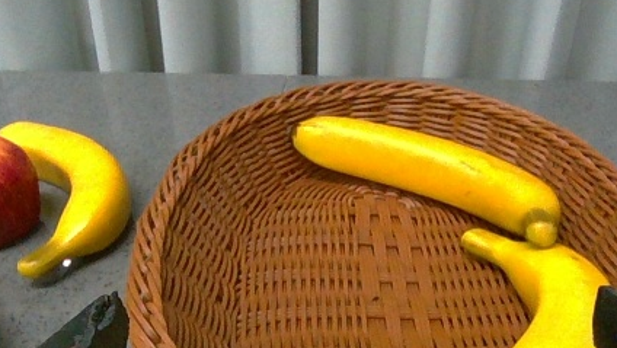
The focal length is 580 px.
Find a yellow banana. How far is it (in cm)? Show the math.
Location: (446, 171)
Opposite edges: (302, 121), (559, 216)
Apparent span = sqrt((559 - 302)**2 + (216 - 121)**2) = 274 px
Actual span ~ 17.5 cm
Depth = focal length * actual span / apparent span = 580 * 17.5 / 274 = 37.0 cm
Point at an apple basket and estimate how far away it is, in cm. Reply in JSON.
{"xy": [310, 305], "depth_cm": 30.7}
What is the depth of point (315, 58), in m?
0.651
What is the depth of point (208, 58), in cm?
66.4
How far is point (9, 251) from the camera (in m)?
0.367
